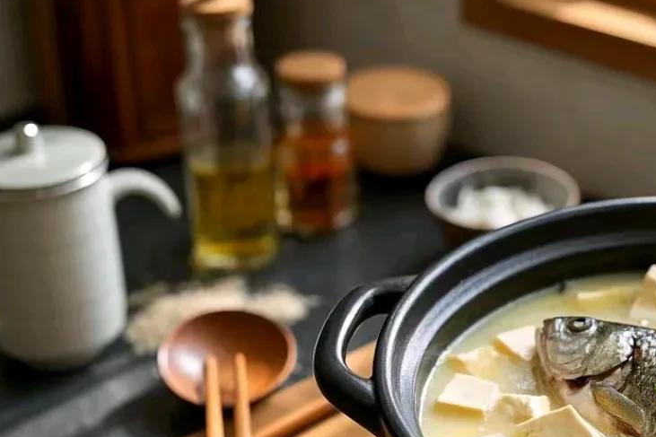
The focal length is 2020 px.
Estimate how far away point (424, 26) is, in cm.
133.6
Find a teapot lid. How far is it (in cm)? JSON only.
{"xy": [33, 160], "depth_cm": 108.1}
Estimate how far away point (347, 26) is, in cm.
139.7
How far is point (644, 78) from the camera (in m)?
1.210
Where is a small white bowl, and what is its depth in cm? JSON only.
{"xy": [501, 178], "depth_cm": 124.5}
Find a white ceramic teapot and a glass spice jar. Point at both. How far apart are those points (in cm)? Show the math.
White ceramic teapot: pixel (50, 240), depth ≈ 108.9 cm
Glass spice jar: pixel (225, 124), depth ≈ 121.1 cm
Gap in the image plane ≈ 11.5 cm
Depth gap = 121.1 − 108.9 = 12.2 cm
Total distance = √(gap in the image plane² + depth gap²) = √(11.5² + 12.2²) = 16.8 cm
